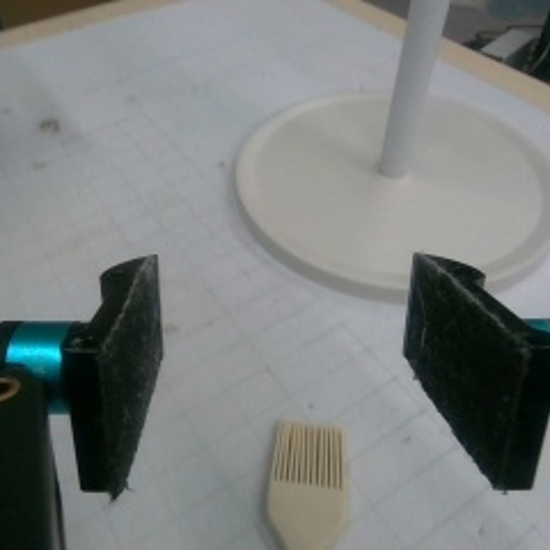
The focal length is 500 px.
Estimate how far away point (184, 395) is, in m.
0.239
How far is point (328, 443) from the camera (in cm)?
21.6
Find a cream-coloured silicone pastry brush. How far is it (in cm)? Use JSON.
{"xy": [310, 484], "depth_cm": 20.2}
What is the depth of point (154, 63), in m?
0.472
